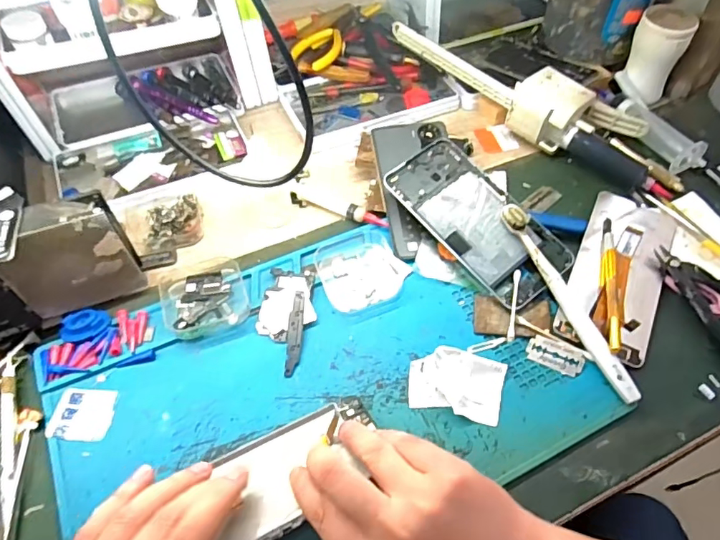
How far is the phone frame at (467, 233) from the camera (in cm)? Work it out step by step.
Opposite edges: (409, 157), (543, 291)
Actual size ≈ 16.4 cm
Apparent size = √((543 − 409)² + (291 − 157)²) = 190 px
Focal length ≈ 500 px
Depth = focal length × actual size / apparent size = 500 × 16.4 / 190 = 43.2 cm
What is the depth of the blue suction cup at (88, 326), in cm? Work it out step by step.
Opposite edges: (59, 331), (111, 320)
Actual size ≈ 4.1 cm
Apparent size = √((111 − 59)² + (331 − 320)²) = 53 px
Depth = focal length × actual size / apparent size = 500 × 4.1 / 53 = 38.7 cm
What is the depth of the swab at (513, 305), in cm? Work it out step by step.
Opposite edges: (517, 269), (510, 341)
Actual size ≈ 5.8 cm
Apparent size = √((517 − 510)² + (341 − 269)²) = 72 px
Depth = focal length × actual size / apparent size = 500 × 5.8 / 72 = 40.3 cm
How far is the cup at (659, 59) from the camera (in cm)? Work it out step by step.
Opposite edges: (677, 8), (629, 97)
Actual size ≈ 10.7 cm
Apparent size = √((677 − 629)² + (97 − 8)²) = 101 px
Depth = focal length × actual size / apparent size = 500 × 10.7 / 101 = 53.0 cm
